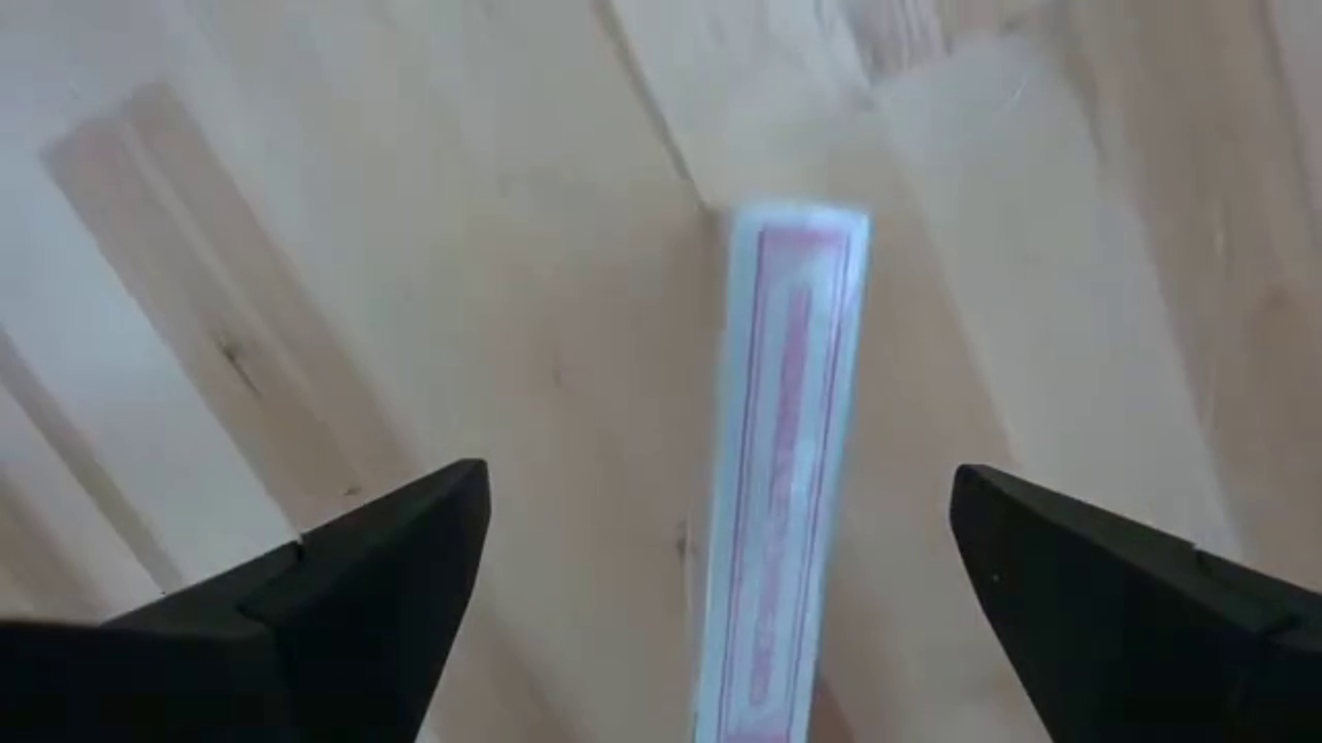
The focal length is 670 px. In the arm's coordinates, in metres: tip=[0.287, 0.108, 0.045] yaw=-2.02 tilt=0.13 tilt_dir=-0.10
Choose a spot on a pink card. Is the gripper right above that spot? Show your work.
Pink card: at (781, 455)
Where the gripper would land: (716, 397)
Offset right in the image ~ 0.007 m
Offset up in the image ~ 0.009 m (measured parallel to the ground, though from here the point appears below the landing spot)
Image right, in the arm's axes = (cos(yaw), sin(yaw)) = (cos(-2.02), sin(-2.02)) = (-0.434, -0.901)
Image up, in the arm's axes = (-sin(yaw), cos(yaw)) = (0.901, -0.434)
Move = offset right * image right + offset up * image up = 0.007 * (-0.434, -0.901) + 0.009 * (0.901, -0.434) = (0.005, -0.010) m
New position = tip + move = (0.287, 0.108) + (0.005, -0.010) = (0.292, 0.098) m
Length of the move = sqrt(0.005**2 + (-0.010)**2) = 0.011 m
Lined up (within 0.02 m)? 0.011 < 0.02, so yes
